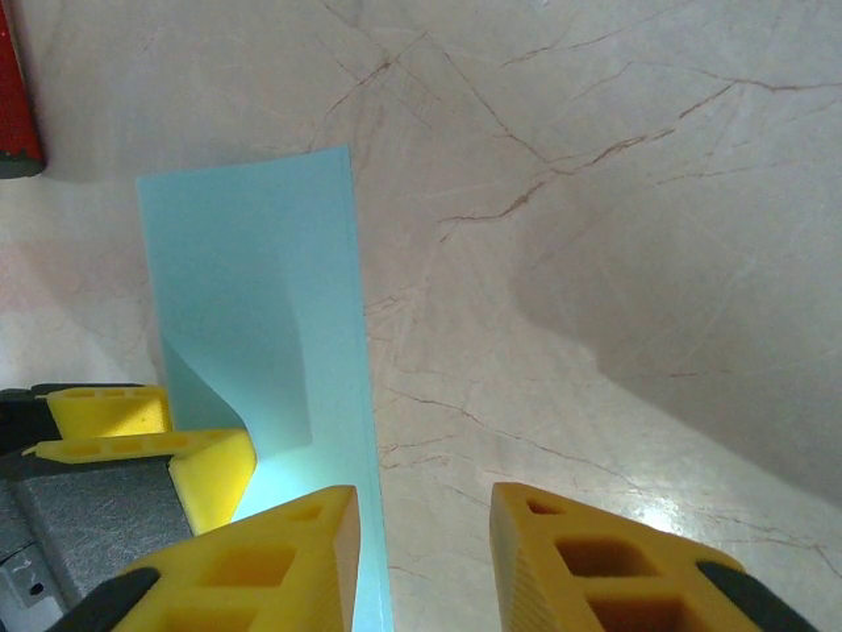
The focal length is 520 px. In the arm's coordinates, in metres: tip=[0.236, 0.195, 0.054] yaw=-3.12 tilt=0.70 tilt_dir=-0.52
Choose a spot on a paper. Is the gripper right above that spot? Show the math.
Paper: at (253, 250)
Where the gripper would land: (528, 440)
Offset right in the image ≈ -0.097 m
Offset up in the image ≈ 0.048 m
Image right, in the arm's axes = (cos(yaw), sin(yaw)) = (cos(-3.12), sin(-3.12)) = (-1.000, -0.022)
Image up, in the arm's axes = (-sin(yaw), cos(yaw)) = (0.022, -1.000)
Move = offset right × image right + offset up × image up = -0.097 × (-1.000, -0.022) + 0.048 × (0.022, -1.000) = (0.098, -0.046) m
Goal = tip + move = (0.236, 0.195) + (0.098, -0.046) = (0.334, 0.149) m
Distance to move = √(0.098² + (-0.046)²) = 0.108 m
Lined up (within 0.02 m)? 0.108 ≥ 0.02, so no
